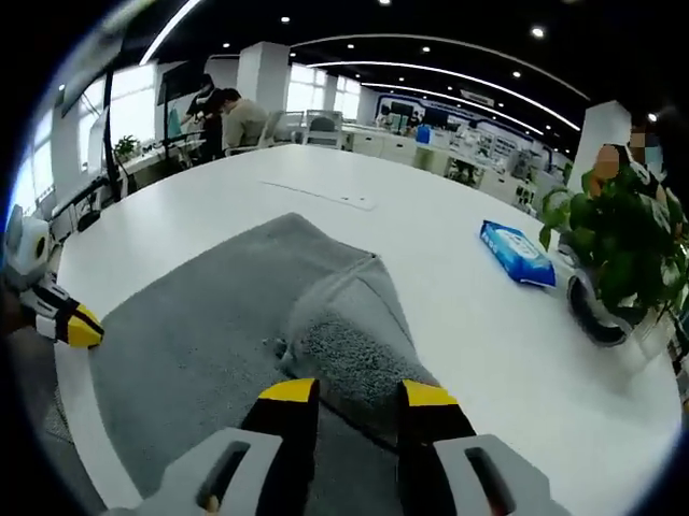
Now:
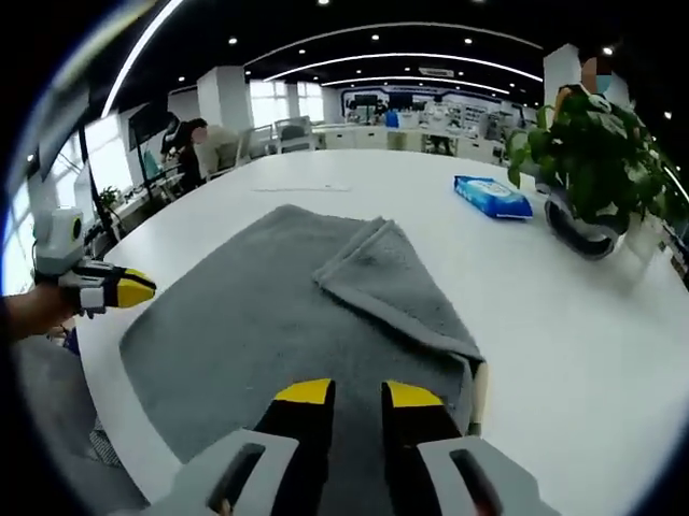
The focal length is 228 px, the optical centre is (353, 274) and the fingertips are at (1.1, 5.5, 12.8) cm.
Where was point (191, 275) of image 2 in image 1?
[176, 274]
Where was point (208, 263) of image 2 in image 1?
[195, 265]
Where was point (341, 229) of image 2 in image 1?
[342, 261]
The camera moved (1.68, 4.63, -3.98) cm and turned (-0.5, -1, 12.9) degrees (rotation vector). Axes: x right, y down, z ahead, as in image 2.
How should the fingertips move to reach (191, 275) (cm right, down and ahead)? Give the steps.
In image 1: (176, 274)
Lens distortion: too large to triangulate
Depth ~ 25.3 cm
Right of the camera ~ -22.2 cm
Down from the camera ~ 0.2 cm
Offset = (right, down, depth) - fingertips = (-22.2, 0.2, 25.3) - (1.1, 5.5, 12.8) = (-23.3, -5.3, 12.5) cm
Between the fingers? no
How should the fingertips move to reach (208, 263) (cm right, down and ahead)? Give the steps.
In image 1: (195, 265)
Lens distortion: too large to triangulate
Depth ~ 26.9 cm
Right of the camera ~ -20.2 cm
Down from the camera ~ -1.4 cm
Offset = (right, down, depth) - fingertips = (-20.2, -1.4, 26.9) - (1.1, 5.5, 12.8) = (-21.3, -6.9, 14.1) cm
Between the fingers? no
